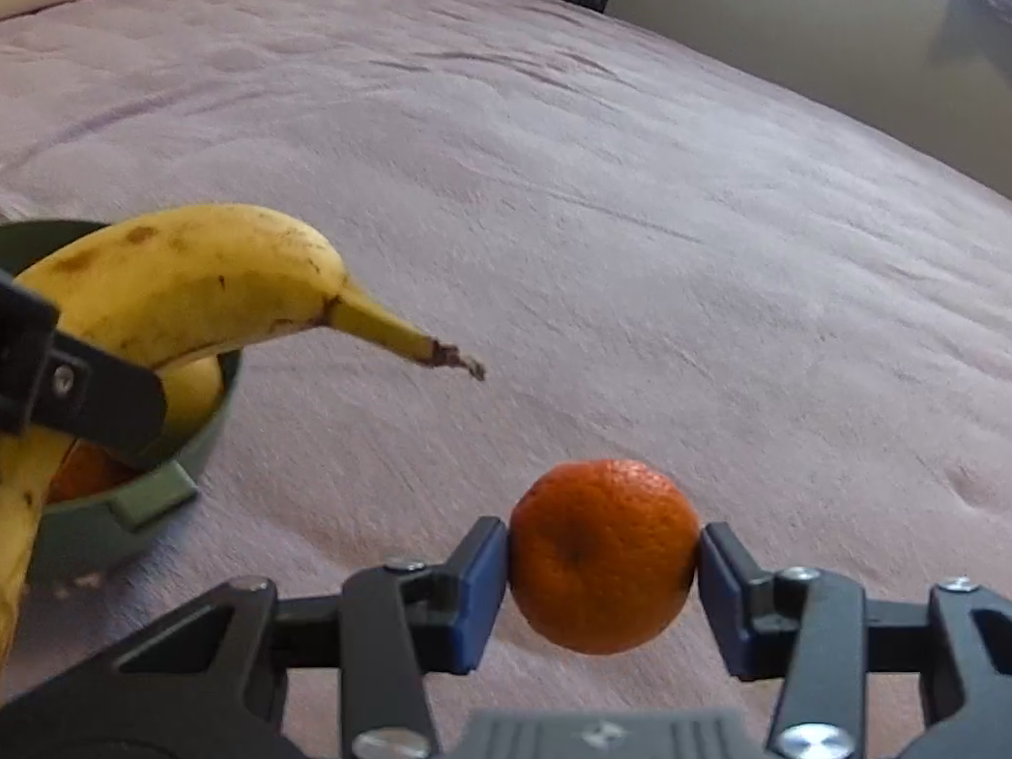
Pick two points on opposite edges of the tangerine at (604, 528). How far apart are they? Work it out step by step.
True size: about 3.9 cm
Endpoints: (602, 656), (606, 458)
Apparent size = sqrt((606 - 602)^2 + (656 - 458)^2) = 198 px
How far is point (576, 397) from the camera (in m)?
0.43
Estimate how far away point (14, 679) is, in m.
0.19
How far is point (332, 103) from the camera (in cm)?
69.0
